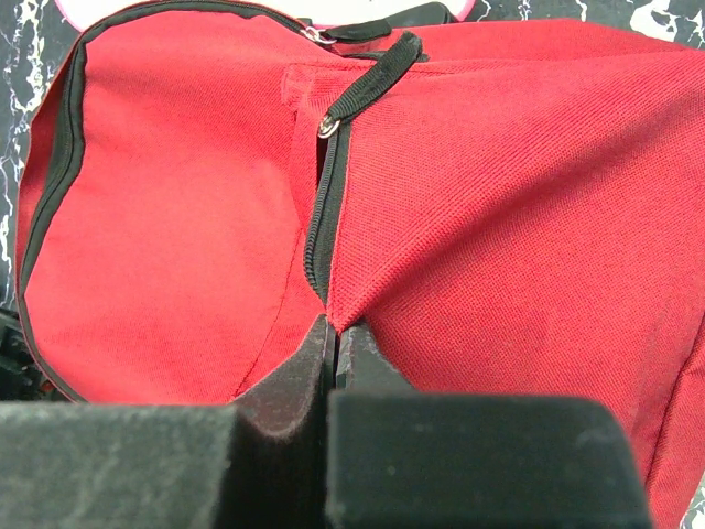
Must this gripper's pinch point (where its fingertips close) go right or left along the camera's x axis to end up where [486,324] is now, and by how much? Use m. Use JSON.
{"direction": "right", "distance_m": 0.050}

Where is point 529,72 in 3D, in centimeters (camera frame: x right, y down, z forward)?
(7.0, -7.5, 18.5)

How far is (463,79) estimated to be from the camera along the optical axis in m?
0.187

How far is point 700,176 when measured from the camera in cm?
19.0

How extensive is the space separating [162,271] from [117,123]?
0.100 m

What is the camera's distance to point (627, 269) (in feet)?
0.600

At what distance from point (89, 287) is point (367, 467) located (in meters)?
0.319

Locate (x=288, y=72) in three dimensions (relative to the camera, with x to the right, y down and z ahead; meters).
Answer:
(-0.031, -0.093, 0.232)

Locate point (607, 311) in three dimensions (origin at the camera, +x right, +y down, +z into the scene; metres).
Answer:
(0.099, 0.018, 0.180)

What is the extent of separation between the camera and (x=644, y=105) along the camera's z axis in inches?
6.83

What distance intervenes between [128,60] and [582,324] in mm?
278

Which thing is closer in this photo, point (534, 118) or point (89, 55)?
point (534, 118)

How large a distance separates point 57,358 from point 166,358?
0.070 meters

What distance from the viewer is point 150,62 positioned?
27.2cm

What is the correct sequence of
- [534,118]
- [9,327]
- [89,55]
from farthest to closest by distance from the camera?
[9,327] → [89,55] → [534,118]

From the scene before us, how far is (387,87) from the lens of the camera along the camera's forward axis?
18.4cm

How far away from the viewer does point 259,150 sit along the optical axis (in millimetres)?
279

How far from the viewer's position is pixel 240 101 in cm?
26.0

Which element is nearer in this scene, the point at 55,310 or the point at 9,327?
the point at 55,310

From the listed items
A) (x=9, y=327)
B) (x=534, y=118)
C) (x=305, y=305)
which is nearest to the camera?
(x=534, y=118)

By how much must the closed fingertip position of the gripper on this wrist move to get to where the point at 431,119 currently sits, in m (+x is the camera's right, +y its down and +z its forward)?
(0.032, -0.072, 0.024)

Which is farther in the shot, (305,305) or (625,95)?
(305,305)

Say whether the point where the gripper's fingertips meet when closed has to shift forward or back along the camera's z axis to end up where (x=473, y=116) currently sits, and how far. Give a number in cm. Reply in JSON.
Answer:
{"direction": "forward", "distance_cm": 2.1}

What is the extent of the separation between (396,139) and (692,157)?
4.85 inches

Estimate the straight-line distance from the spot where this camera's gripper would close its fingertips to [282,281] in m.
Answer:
0.136

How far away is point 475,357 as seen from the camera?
0.537 feet

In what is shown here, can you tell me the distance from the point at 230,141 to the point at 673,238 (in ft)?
0.761
